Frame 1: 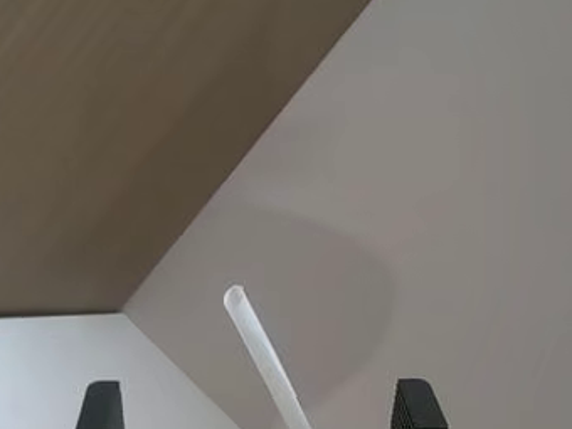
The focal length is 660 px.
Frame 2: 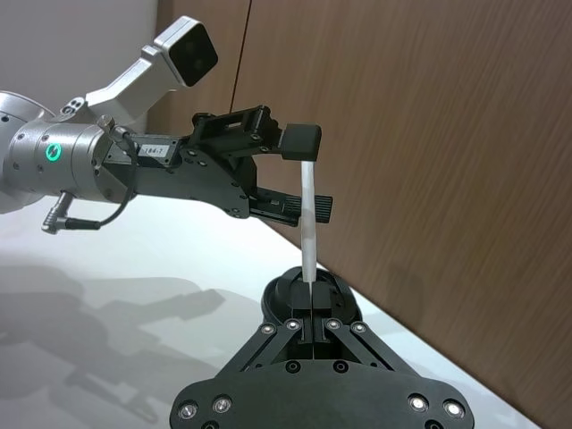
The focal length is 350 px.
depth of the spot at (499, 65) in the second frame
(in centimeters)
around 35.5cm
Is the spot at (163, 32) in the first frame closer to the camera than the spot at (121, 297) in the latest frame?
no
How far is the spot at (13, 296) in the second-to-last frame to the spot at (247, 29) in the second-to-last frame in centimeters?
around 32.5cm
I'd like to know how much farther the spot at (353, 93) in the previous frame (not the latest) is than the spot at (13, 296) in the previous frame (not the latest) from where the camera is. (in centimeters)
around 18.9cm
